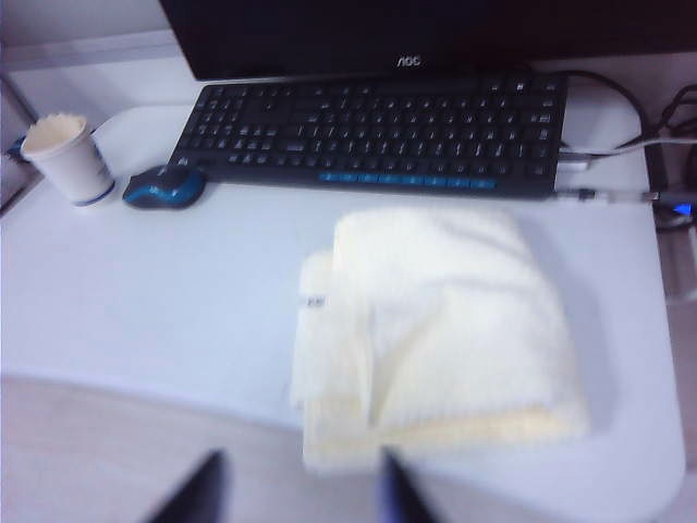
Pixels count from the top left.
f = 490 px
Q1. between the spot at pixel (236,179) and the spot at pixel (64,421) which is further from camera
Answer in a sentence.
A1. The more distant is the spot at pixel (236,179).

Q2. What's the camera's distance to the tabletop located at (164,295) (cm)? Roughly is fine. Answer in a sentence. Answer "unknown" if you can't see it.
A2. It's roughly 48 centimeters from the lens.

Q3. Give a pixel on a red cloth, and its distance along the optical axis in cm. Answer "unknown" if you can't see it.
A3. unknown

